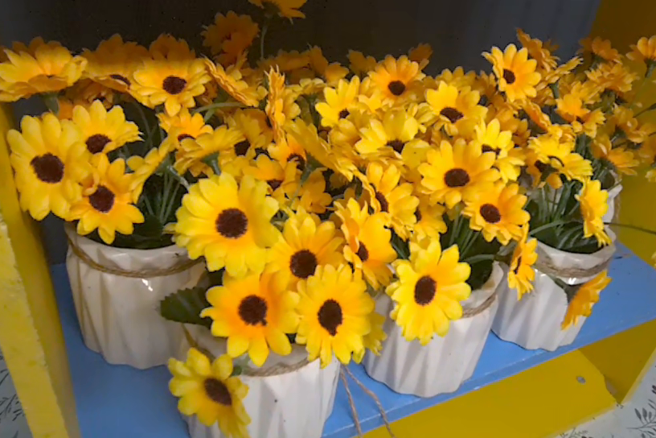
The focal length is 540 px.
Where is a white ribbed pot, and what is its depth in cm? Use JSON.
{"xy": [527, 320], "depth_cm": 38.3}
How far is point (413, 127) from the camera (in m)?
0.27
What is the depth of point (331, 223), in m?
0.23
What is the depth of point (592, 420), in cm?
54.5
